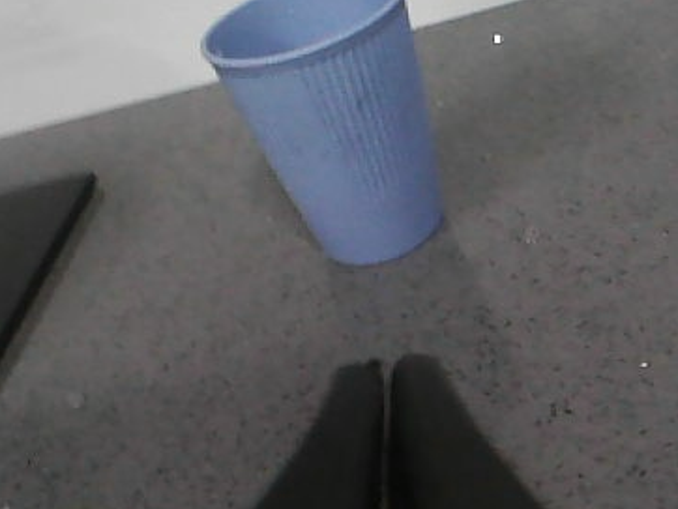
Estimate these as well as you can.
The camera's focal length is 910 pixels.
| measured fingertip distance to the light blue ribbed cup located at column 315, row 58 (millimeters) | 210 |
